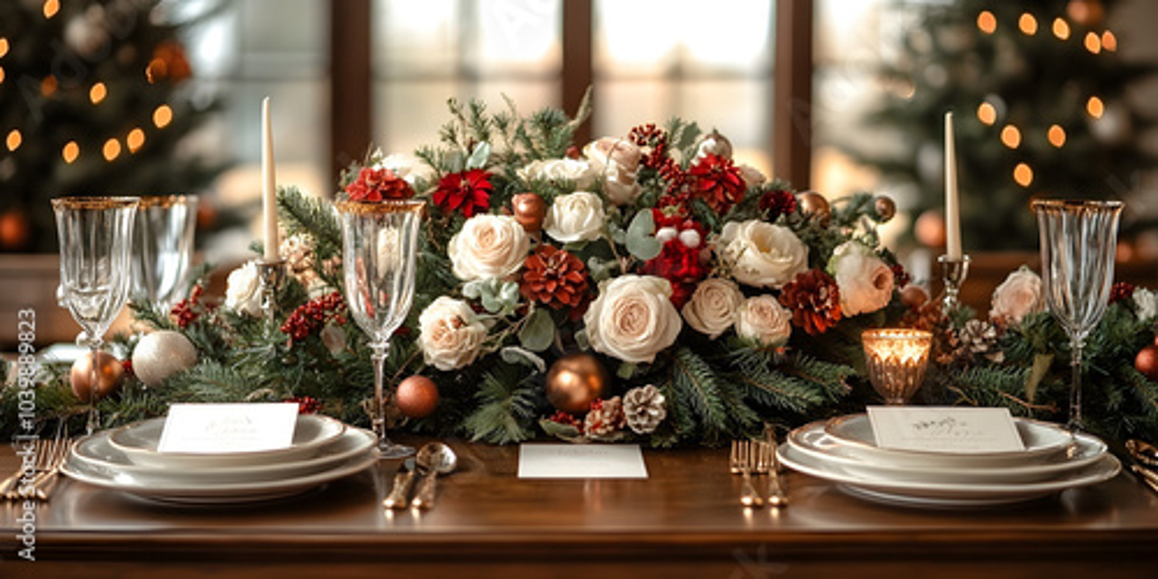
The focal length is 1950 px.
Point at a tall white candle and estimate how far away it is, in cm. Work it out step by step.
Pixel: (269, 188)
Endpoints: (265, 98), (272, 260)
Size in pixels = sqrt((272 - 265)^2 + (260 - 98)^2) = 162 px
Physical size ≈ 15.0 cm
Depth = focal length * physical size / size in pixels = 1950 * 15.0 / 162 = 180.6 cm
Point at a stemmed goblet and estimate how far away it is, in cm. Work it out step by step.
Pixel: (380, 283)
Endpoints: (378, 202), (383, 457)
Size in pixels = sqrt((383 - 378)^2 + (457 - 202)^2) = 255 px
Physical size ≈ 22.1 cm
Depth = focal length * physical size / size in pixels = 1950 * 22.1 / 255 = 169.0 cm
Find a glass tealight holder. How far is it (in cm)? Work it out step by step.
Pixel: (897, 362)
Endpoints: (897, 330), (897, 404)
Size in pixels = 404 - 330 = 74 px
Physical size ≈ 6.7 cm
Depth = focal length * physical size / size in pixels = 1950 * 6.7 / 74 = 176.6 cm
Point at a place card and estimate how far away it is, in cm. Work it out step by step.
Pixel: (946, 429)
Endpoints: (869, 420), (1020, 436)
Size in pixels = sqrt((1020 - 869)^2 + (436 - 420)^2) = 152 px
Physical size ≈ 12.7 cm
Depth = focal length * physical size / size in pixels = 1950 * 12.7 / 152 = 162.9 cm
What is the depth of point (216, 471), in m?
1.57
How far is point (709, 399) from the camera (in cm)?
177.3
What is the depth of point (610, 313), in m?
1.78
